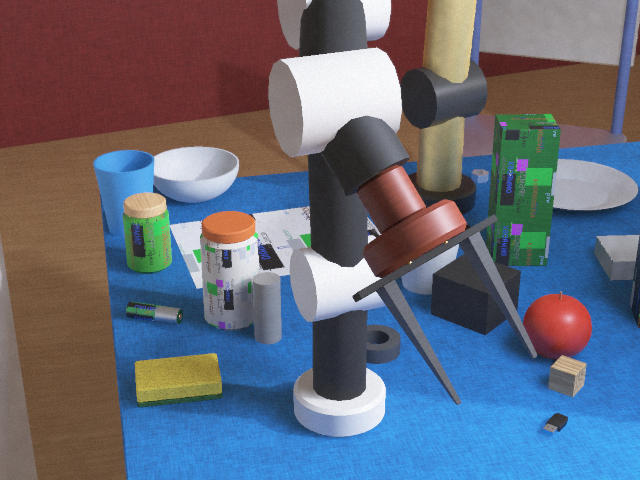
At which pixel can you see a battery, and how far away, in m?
(154, 313), 1.347 m

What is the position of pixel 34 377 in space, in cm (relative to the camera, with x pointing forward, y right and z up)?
(253.5, -68.1, -32.8)

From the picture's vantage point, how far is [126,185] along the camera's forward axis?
1.534 meters

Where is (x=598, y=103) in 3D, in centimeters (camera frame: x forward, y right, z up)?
(430.6, 112.8, 55.3)

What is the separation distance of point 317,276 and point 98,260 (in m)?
2.118

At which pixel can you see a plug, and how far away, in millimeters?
(555, 424), 1147 millimeters

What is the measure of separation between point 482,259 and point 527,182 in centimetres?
62.8

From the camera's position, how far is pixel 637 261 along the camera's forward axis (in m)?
1.357

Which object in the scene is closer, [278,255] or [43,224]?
[278,255]

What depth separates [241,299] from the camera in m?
1.316

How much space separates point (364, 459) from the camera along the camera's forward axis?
43.55 inches

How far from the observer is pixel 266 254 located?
5.011 ft

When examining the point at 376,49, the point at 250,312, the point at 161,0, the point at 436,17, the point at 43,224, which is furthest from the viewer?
the point at 161,0

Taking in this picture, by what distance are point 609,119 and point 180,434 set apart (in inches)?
130.73

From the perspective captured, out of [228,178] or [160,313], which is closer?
[160,313]

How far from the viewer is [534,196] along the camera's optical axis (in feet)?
4.741

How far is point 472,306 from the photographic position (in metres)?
1.322

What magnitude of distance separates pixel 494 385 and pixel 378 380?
147 mm

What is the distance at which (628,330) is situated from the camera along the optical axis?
1.336 metres
